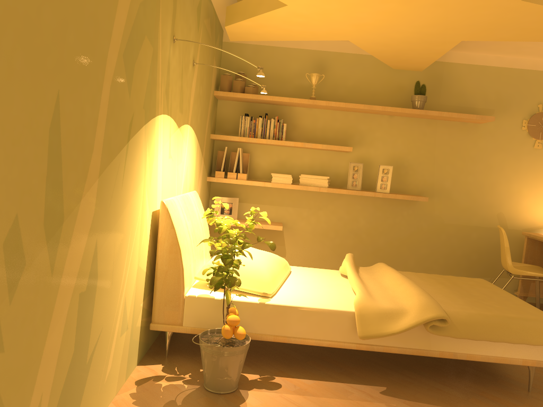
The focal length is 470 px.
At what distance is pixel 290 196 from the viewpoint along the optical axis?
15.5ft

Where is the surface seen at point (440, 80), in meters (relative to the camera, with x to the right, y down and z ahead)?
(1.66, -1.20, 4.61)

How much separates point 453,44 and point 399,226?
6.14 ft

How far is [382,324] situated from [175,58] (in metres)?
1.90

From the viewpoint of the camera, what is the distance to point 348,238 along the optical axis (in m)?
4.74

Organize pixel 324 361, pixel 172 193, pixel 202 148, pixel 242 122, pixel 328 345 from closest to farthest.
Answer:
pixel 328 345
pixel 324 361
pixel 172 193
pixel 202 148
pixel 242 122

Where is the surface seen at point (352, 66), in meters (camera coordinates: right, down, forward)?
(0.80, -1.34, 4.61)

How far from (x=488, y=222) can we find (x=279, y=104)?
2.39 m

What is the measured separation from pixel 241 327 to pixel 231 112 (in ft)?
9.31

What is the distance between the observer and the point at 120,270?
2.09 meters

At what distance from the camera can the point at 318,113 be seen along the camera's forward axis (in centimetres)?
465

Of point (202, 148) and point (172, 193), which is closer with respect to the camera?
point (172, 193)

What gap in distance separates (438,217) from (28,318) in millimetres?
4137

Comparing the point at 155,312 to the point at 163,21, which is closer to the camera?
the point at 163,21

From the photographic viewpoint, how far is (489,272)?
4750 mm

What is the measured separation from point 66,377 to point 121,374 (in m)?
0.68

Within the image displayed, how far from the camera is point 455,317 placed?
255 centimetres

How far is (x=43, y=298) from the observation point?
54.6 inches

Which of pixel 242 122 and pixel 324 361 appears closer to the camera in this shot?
pixel 324 361

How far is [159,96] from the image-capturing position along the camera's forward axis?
97.5 inches

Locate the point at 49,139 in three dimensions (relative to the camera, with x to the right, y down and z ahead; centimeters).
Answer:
(-63, -18, 133)

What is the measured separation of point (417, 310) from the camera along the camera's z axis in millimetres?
2511

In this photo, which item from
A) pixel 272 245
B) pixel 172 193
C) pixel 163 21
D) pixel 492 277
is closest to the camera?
pixel 272 245
